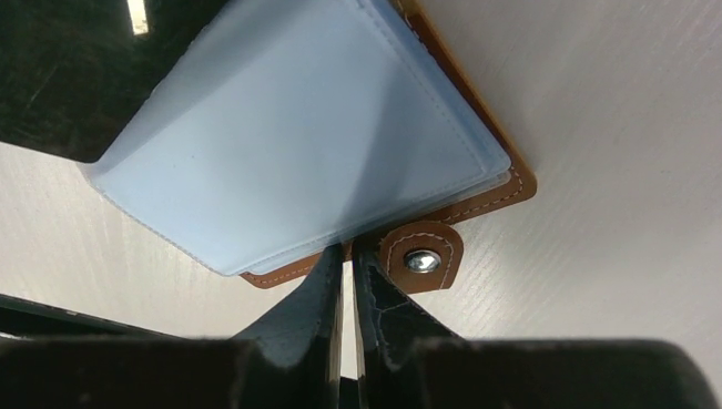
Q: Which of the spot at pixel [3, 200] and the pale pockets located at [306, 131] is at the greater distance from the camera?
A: the spot at pixel [3, 200]
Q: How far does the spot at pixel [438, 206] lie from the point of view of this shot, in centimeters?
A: 12.4 centimeters
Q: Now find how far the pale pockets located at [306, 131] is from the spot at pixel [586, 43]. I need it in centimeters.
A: 6.0 centimeters
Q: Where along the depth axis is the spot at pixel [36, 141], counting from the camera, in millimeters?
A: 108 millimeters
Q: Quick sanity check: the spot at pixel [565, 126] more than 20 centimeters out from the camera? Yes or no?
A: no
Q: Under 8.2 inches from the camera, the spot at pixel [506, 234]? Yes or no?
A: yes
